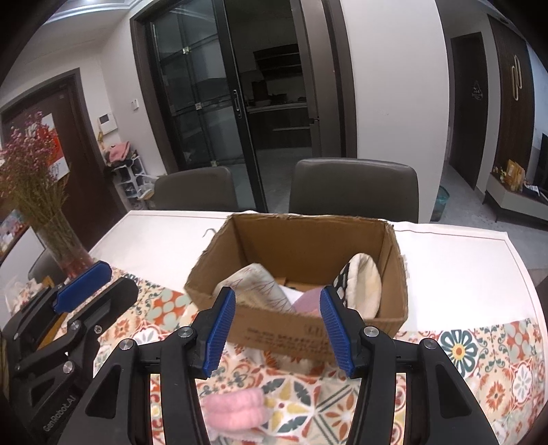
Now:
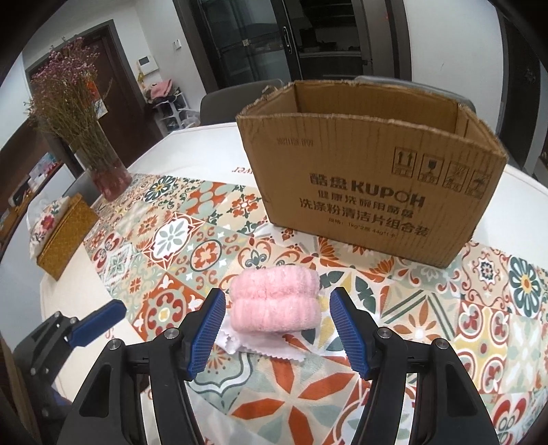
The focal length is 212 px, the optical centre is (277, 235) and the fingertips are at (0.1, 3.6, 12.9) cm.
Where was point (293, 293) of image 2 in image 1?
[245, 409]
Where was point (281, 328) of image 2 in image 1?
[241, 428]
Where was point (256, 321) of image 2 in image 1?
[224, 425]
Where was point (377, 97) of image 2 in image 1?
[306, 227]
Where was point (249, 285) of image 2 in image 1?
[216, 406]
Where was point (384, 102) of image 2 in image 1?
[313, 230]
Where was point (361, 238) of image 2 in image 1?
[295, 354]
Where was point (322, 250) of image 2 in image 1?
[267, 361]
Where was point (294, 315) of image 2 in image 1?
[248, 421]
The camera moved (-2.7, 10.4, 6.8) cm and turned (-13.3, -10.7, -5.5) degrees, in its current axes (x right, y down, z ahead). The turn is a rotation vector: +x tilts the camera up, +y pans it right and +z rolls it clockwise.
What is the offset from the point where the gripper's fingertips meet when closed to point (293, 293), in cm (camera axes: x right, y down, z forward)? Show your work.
Same point in image 1: (245, 409)
Lens distortion: too large to triangulate
Estimated depth ~ 15.4 cm
Right of the camera = (x - centre x) * depth / focal length = (293 - 277) * 15.4 / 212 = 1.2 cm
Down from the camera = (y - centre y) * depth / focal length = (293 - 235) * 15.4 / 212 = 4.2 cm
From the fingertips = (right, down, depth) - fingertips = (1.2, 4.2, 15.4) - (0.1, 3.6, 12.9) = (1.1, 0.6, 2.5) cm
Between the fingers? no
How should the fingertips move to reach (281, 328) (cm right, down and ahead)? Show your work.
Same point in image 1: (241, 428)
Lens distortion: too large to triangulate
Estimated depth ~ 14.6 cm
Right of the camera ~ 0.3 cm
Down from the camera ~ 6.9 cm
From the fingertips = (right, down, depth) - fingertips = (0.3, 6.9, 14.6) - (0.1, 3.6, 12.9) = (0.2, 3.3, 1.7) cm
Between the fingers? no
